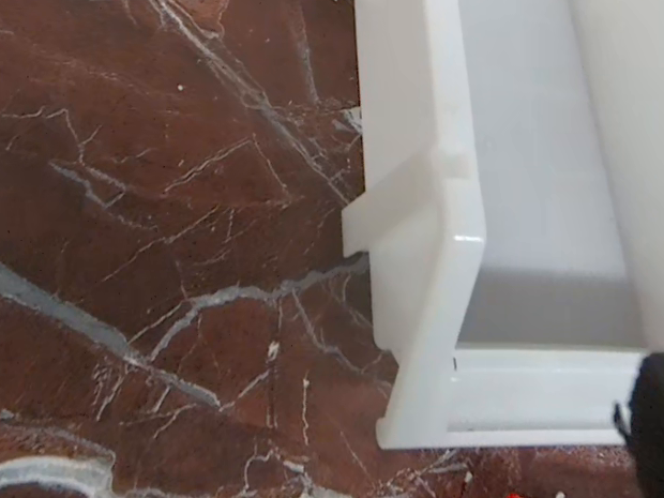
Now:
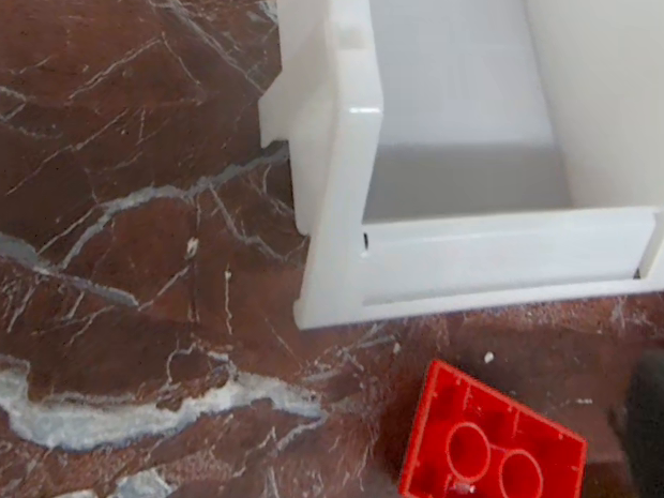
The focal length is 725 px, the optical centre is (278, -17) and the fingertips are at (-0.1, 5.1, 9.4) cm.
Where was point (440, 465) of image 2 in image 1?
out of view
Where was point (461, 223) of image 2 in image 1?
[543, 355]
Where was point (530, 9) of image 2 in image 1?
[606, 140]
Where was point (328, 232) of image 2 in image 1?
[421, 355]
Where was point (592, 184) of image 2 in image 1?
out of view
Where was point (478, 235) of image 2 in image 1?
[560, 369]
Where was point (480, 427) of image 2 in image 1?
out of view
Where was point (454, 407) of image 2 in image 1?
out of view
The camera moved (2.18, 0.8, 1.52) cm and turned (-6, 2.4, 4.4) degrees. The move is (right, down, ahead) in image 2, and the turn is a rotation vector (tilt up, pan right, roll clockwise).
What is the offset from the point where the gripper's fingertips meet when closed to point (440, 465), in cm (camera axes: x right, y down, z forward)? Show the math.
Match in image 1: out of view, so can't triangulate
Depth by eye: about 19.3 cm
Right of the camera: about 4.3 cm
Down from the camera: about 12.0 cm
Offset = (right, down, depth) - fingertips = (4.3, 12.0, 19.3) - (-0.1, 5.1, 9.4) = (4.4, 6.9, 9.9) cm
If I closed now, would that point be between the fingertips? no
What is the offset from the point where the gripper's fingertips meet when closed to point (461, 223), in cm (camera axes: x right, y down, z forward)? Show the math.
Match in image 1: (543, 355)
Lens distortion: small
With the camera's turn undone = (543, 355) rotated by (6, -2.4, -4.4) degrees = (521, 241)
Shift in x = 521 - 461 = 60 px
Pixels from centre = 521 - 278 = 243 px
Depth = (focal length * move right - pixels from centre * move ahead) / shift = (725 * 2.18 - 243 * 1.52) / 60 = (1580.5 - 369.36) / 60 = 1211.14 / 60 = 20.2 cm
Right of the camera: about 5.1 cm
Down from the camera: about 6.2 cm
Offset = (right, down, depth) - fingertips = (5.1, 6.2, 20.2) - (-0.1, 5.1, 9.4) = (5.2, 1.1, 10.8) cm
If I closed now, would that point be between the fingertips? no
